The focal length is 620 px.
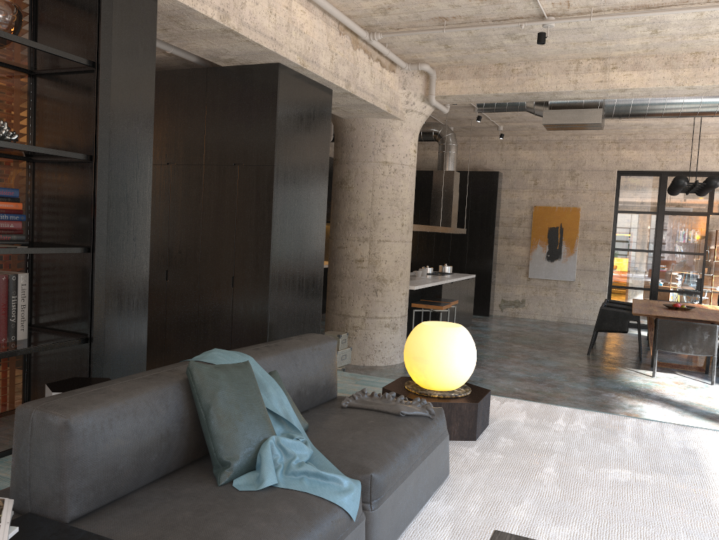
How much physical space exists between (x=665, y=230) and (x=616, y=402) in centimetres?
685

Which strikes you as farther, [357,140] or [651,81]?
[357,140]

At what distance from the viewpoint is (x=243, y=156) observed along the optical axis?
533 cm

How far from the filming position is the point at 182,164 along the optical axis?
5.60m

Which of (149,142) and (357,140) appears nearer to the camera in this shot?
(149,142)

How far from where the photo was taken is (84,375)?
3658 millimetres

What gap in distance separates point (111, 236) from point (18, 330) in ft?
2.30

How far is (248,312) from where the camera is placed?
17.6ft

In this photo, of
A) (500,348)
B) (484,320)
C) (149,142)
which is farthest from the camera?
(484,320)

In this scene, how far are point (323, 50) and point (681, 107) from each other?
4294 mm

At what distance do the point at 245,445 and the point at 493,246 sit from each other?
11.4 m

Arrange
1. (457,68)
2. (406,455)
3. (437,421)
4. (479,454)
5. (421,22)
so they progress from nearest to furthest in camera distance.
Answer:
1. (406,455)
2. (437,421)
3. (479,454)
4. (421,22)
5. (457,68)

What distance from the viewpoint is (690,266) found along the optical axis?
1205 centimetres

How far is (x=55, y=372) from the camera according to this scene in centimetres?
376

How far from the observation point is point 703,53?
6311 mm

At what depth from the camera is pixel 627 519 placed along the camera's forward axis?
9.07 ft

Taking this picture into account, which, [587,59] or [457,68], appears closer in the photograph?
[587,59]

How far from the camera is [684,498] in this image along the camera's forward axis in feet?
9.94

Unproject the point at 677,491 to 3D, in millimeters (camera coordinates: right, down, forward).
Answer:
(1596, 1107, 3121)

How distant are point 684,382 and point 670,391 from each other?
637 mm

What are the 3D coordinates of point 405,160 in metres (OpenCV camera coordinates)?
(0.57, -1.35, 7.70)

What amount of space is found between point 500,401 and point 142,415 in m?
3.24

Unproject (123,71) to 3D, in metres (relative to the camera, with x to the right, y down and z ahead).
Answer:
(-1.35, -1.14, 3.57)
